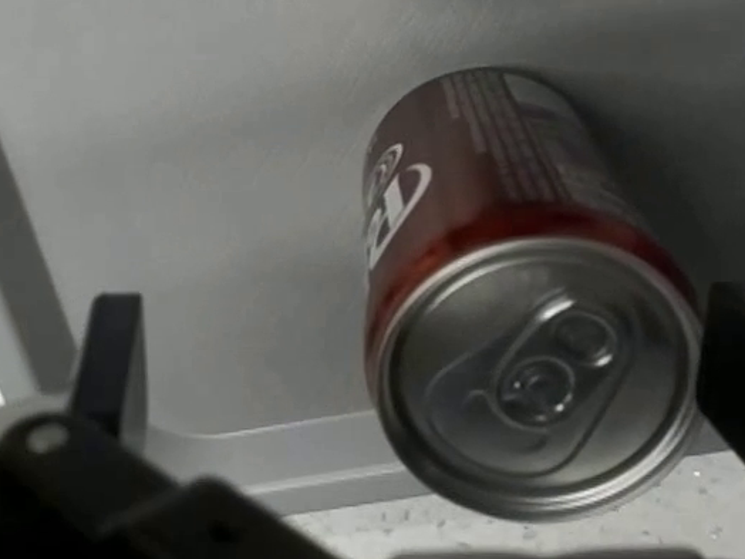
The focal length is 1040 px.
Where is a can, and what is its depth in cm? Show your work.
Position in the image: (532, 322)
Edge pixels: (368, 295), (689, 292)
Size in pixels = sqrt((689 - 368)^2 + (295 - 292)^2) = 321 px
Actual size: about 5.1 cm
Distance from the camera = focal length * actual size / size in pixels = 1040 * 5.1 / 321 = 16.5 cm
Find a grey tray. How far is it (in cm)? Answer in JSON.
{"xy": [145, 27], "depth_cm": 26.1}
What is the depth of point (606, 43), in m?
0.250
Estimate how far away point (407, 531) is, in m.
0.314
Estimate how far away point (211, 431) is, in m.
0.306
